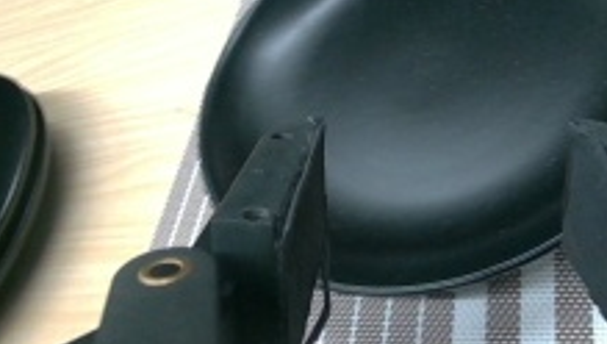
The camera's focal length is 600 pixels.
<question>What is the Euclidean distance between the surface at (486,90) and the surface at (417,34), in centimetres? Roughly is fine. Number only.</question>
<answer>5</answer>
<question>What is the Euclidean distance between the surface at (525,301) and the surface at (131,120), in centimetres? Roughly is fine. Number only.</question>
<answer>25</answer>
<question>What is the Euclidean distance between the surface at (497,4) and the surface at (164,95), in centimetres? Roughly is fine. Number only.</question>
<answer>20</answer>
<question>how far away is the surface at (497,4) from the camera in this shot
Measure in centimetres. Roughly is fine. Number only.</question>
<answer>26</answer>
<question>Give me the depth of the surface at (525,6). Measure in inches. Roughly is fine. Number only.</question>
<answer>10</answer>
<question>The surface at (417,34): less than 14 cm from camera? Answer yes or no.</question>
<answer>no</answer>
